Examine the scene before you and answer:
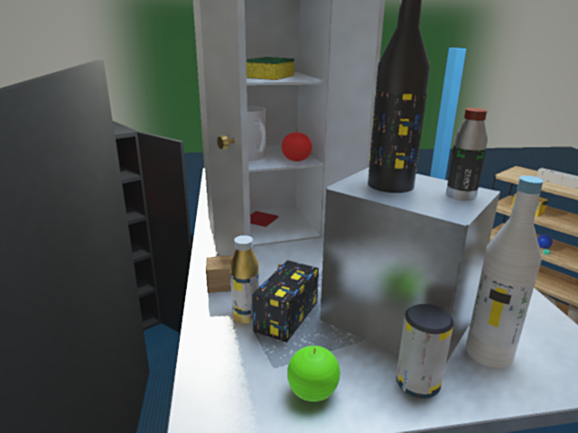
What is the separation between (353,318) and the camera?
73.9cm

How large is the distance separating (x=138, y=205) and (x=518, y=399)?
178.6 cm

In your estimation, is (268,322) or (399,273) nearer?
(399,273)

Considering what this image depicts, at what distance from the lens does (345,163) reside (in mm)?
968

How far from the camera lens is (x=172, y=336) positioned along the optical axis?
2165 mm

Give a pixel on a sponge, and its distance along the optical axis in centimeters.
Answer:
[270, 68], 93.6 centimeters

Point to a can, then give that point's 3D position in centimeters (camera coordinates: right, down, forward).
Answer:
[424, 350], at (18.3, 18.1, 58.5)

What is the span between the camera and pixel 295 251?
1031 mm

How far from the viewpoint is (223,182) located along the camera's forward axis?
910 mm

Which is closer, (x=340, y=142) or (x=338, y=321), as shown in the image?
(x=338, y=321)

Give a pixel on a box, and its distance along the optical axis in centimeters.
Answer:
[284,300], 70.8 centimeters

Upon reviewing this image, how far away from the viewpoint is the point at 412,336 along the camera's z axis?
0.590 m

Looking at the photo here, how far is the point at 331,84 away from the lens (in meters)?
0.940

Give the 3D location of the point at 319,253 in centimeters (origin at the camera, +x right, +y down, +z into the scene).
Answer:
(7.1, 8.6, 102.4)

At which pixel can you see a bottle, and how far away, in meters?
(243,279), 0.743 meters

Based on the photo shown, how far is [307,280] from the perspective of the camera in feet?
2.513

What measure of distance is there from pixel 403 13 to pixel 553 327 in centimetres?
60.2

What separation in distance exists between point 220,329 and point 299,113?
0.620m

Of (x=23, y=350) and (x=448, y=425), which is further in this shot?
(x=23, y=350)

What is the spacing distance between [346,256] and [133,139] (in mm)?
1464

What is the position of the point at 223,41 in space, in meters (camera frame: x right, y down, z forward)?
(-0.115, -0.311, 0.785)
